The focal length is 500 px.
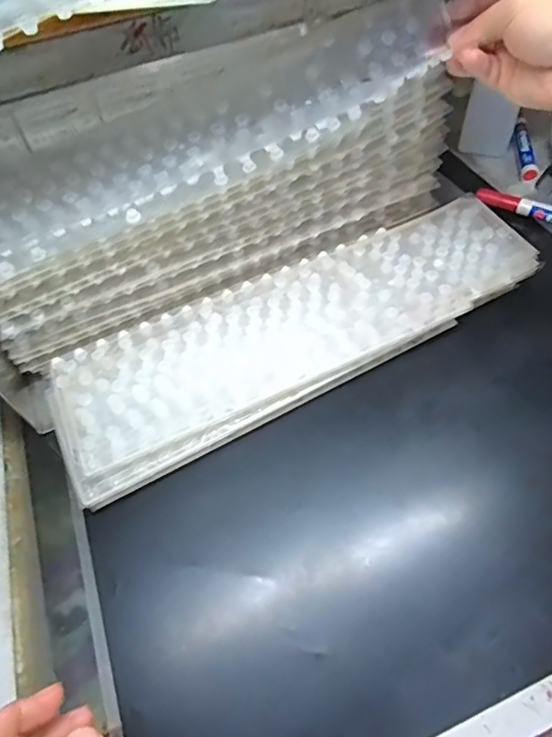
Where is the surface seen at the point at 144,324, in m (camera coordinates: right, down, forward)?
(-0.112, -0.038, 0.430)

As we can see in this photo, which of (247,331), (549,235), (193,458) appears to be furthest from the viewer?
(549,235)

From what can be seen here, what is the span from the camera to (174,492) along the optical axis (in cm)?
36.6

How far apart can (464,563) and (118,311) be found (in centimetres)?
32.2

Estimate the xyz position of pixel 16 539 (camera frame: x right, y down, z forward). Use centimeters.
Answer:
(-18.6, 12.2, 35.9)

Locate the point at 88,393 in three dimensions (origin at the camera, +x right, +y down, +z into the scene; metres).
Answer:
(-0.146, 0.020, 0.393)

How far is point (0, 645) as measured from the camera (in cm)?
31.7

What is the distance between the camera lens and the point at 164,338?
1.367 ft

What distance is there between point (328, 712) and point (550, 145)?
1.946ft

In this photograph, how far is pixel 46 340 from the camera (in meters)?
0.412

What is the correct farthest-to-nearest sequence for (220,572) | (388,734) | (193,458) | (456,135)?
(456,135) > (193,458) > (220,572) > (388,734)

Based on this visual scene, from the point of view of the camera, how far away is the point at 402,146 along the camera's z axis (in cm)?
43.5

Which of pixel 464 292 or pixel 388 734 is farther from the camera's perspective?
pixel 464 292

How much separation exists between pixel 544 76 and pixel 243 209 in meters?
0.227

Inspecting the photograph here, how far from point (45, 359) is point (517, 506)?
38.1 cm

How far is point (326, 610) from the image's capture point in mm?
312

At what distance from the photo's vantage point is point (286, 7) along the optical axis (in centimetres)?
30.1

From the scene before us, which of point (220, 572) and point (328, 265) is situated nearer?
point (220, 572)

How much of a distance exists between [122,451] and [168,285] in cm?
14.5

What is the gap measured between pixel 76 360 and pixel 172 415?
0.105 m

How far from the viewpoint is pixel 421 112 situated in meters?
0.418

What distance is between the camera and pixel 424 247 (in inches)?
18.07
